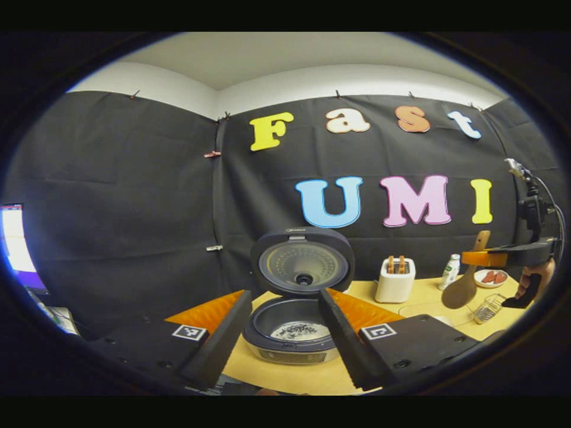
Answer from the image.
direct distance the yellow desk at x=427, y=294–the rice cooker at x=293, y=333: 57.8 cm
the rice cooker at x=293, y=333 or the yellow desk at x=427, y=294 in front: the rice cooker
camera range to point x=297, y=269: 45.3 cm
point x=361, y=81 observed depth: 82.6 cm
